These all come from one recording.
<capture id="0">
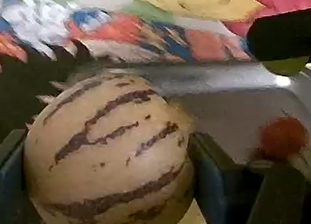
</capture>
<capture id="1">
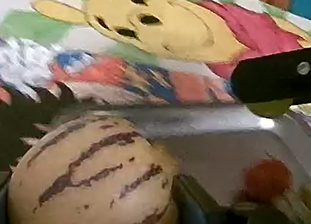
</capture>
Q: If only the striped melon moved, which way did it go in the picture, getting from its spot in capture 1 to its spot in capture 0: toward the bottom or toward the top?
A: Toward the top.
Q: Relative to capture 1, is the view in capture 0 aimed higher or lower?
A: Lower.
